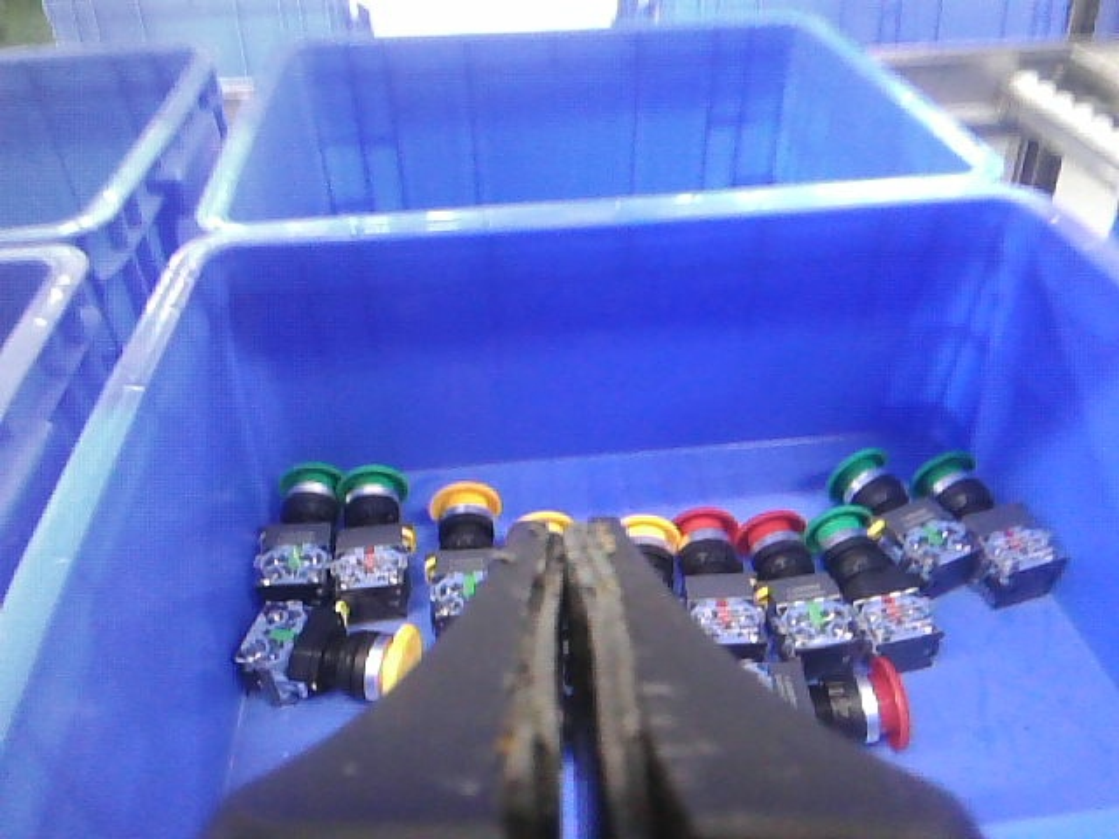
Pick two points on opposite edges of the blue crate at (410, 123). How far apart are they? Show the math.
Physical size ≈ 41.2 cm
Opposite edges: (232, 138), (923, 101)
Size in pixels = sqrt((923 - 232)^2 + (138 - 101)^2) = 692 px
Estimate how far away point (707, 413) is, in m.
0.493
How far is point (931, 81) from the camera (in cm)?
105.6
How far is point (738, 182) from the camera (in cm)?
72.2
